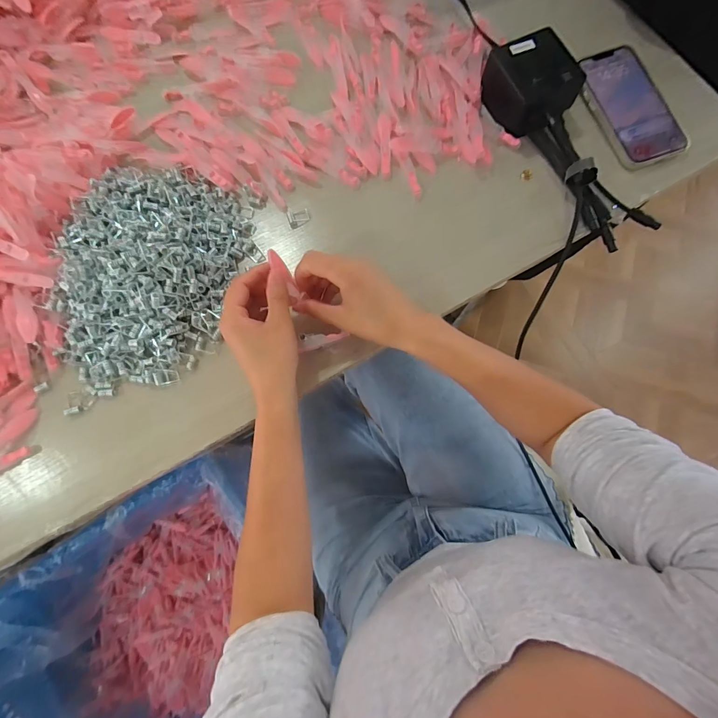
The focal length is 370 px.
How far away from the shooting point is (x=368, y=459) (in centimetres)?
60.3

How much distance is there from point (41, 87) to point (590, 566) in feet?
2.36

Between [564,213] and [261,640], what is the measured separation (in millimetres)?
472

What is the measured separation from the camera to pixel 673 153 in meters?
0.39

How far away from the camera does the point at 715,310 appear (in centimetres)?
110.6

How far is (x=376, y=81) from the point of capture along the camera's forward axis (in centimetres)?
42.8

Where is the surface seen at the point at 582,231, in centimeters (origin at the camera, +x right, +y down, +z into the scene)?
(23.4, -13.3, 38.7)

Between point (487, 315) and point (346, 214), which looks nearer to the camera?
point (346, 214)

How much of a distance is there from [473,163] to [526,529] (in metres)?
0.42

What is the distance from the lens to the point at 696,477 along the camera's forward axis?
23.8 cm

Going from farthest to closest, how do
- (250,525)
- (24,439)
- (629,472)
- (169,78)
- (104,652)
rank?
(104,652), (169,78), (24,439), (250,525), (629,472)

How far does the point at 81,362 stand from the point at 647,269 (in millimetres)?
1387

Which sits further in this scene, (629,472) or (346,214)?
(346,214)

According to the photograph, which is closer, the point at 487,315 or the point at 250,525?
the point at 250,525

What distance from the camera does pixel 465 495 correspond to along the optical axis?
1.553 ft

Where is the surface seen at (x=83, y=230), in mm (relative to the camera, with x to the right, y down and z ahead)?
(-272, -127, 365)

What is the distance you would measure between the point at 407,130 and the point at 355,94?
8.2 centimetres

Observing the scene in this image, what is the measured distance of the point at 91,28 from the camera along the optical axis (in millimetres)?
449

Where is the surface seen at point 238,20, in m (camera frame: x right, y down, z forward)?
(-0.149, -0.416, 0.454)

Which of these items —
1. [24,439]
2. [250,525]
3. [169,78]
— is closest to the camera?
[250,525]

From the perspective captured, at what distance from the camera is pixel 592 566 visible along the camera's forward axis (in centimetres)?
22.8

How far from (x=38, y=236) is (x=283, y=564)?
390mm

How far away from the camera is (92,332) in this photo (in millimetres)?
353
